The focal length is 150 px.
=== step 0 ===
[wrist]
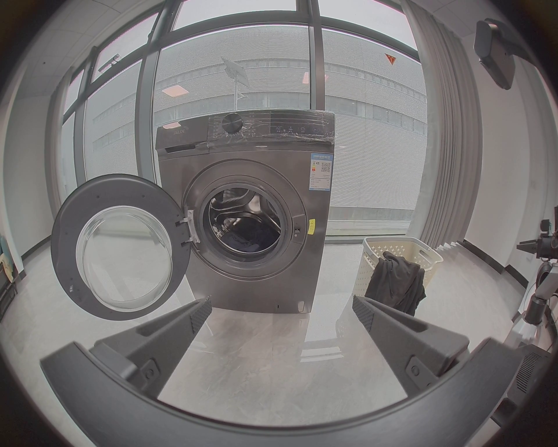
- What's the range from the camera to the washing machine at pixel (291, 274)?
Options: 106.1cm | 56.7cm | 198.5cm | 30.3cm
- 56.7cm
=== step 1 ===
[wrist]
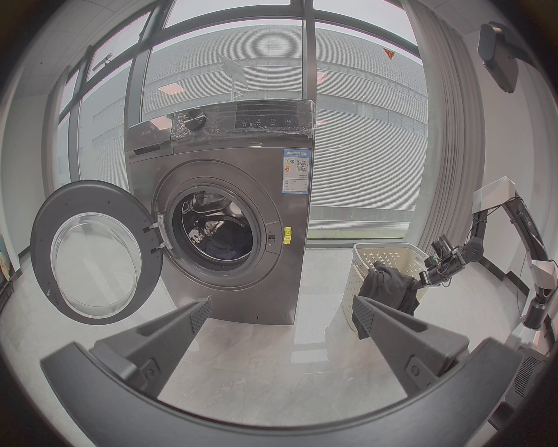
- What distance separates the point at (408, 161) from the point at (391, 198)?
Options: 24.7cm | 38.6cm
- 38.6cm
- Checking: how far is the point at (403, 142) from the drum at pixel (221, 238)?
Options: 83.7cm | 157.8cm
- 157.8cm
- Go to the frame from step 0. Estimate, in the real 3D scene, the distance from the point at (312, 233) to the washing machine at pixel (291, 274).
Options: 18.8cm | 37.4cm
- 18.8cm
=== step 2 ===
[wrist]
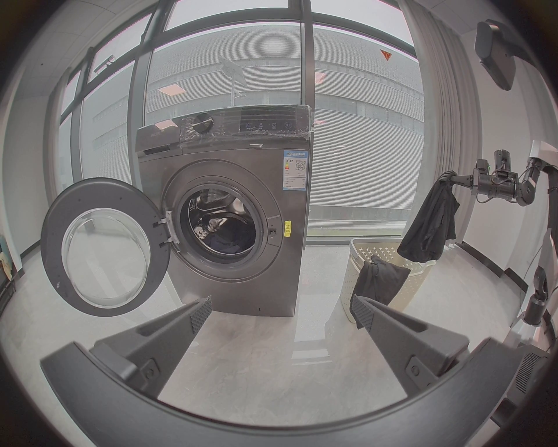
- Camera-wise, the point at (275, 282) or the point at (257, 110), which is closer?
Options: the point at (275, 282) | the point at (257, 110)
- the point at (257, 110)
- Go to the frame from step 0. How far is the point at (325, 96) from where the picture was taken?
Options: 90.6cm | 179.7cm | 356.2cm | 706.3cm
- 90.6cm
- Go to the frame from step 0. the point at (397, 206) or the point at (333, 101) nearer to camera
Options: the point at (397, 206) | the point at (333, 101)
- the point at (333, 101)
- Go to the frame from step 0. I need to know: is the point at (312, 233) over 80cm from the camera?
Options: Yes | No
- No
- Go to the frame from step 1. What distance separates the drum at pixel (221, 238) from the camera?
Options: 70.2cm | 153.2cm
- 70.2cm
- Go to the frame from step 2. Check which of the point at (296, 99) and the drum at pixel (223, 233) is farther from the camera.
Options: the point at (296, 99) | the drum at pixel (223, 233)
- the point at (296, 99)
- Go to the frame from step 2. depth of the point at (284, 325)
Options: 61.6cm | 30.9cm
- 61.6cm
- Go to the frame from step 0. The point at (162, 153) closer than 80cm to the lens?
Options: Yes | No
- Yes
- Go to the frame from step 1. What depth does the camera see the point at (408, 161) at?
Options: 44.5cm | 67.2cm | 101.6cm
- 101.6cm
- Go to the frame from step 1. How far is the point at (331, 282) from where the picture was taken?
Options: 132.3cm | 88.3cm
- 88.3cm
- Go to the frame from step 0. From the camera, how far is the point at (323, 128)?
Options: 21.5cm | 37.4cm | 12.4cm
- 37.4cm
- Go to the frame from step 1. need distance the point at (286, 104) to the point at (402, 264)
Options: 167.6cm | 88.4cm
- 88.4cm
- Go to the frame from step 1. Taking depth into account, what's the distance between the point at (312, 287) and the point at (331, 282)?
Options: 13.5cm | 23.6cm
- 13.5cm
